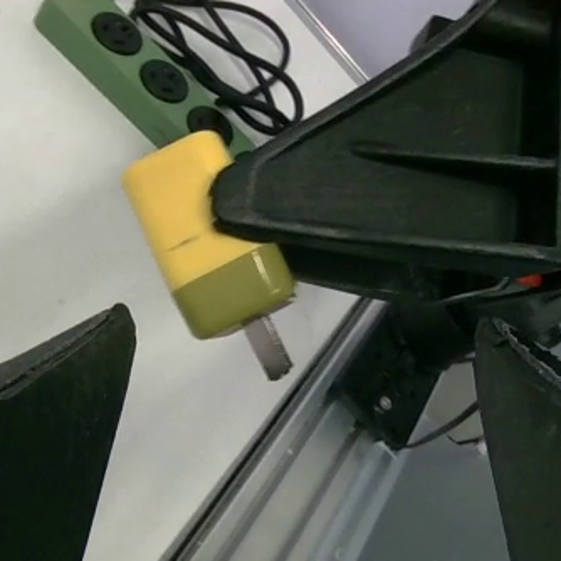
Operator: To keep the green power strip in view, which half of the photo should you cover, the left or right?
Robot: right
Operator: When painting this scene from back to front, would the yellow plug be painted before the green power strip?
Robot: no
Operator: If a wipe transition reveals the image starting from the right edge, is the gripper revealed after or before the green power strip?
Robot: before
